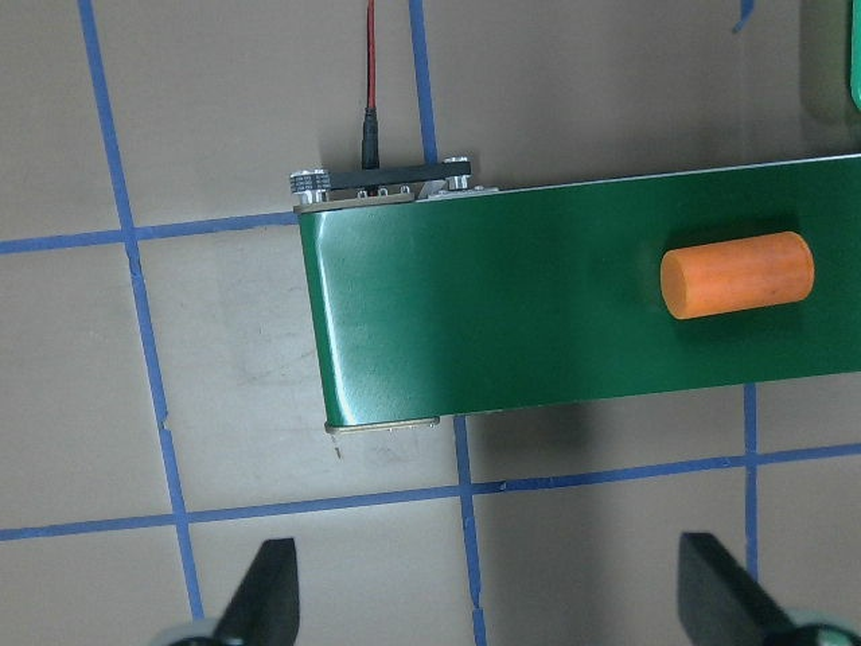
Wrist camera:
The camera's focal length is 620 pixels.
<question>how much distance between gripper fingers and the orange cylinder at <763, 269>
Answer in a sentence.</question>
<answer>Distance from the claw tips to the orange cylinder at <763, 269> is estimated at 311 mm.</answer>
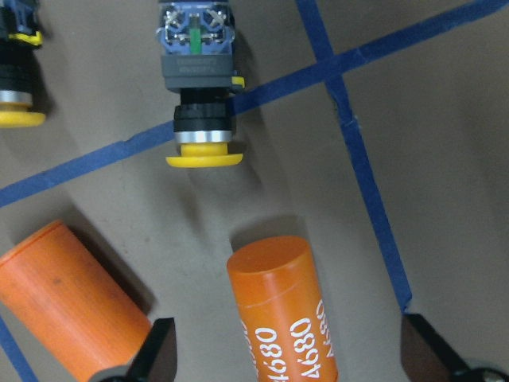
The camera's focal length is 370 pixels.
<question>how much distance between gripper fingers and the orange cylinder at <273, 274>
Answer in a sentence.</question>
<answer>Distance from the claw tips to the orange cylinder at <273, 274> is estimated at 28 mm.</answer>
